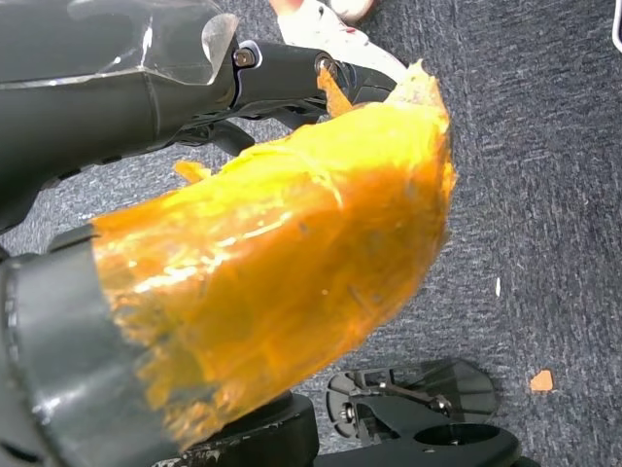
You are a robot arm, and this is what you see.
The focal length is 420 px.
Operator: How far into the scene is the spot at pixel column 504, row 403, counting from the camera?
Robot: 0.610m
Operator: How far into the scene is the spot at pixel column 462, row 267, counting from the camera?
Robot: 0.661m
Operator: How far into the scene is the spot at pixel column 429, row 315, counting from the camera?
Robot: 0.670m
